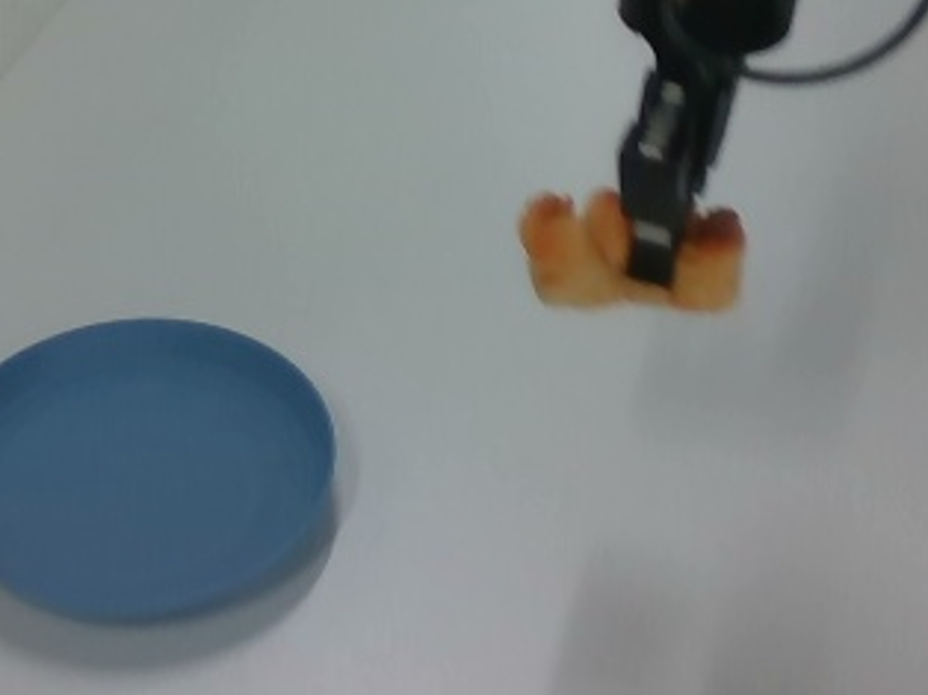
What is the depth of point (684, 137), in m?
0.793
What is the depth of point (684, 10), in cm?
75.8
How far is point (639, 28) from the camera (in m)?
0.777
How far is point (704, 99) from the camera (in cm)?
78.9
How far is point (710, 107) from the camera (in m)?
0.791
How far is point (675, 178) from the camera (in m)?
0.773
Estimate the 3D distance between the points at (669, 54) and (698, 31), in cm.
1.7
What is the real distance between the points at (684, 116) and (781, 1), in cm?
6.3
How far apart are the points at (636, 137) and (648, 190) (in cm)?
3.1
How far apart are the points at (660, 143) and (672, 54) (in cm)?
3.8
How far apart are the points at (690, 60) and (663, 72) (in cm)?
1.3
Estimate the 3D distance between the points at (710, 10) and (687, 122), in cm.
5.4
